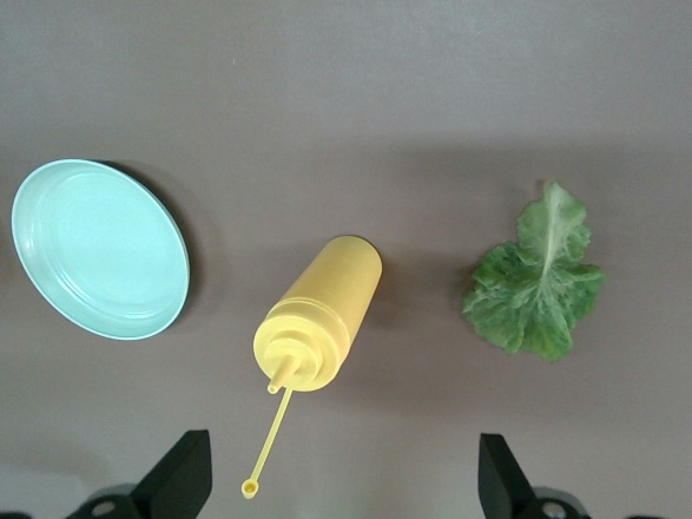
Is nudging the leaf to the left in the camera frame the way to close the gap between it and the gripper? yes
Counting objects from the left edge of the photo, would the yellow bottle at [304, 335] be counted before the leaf? yes
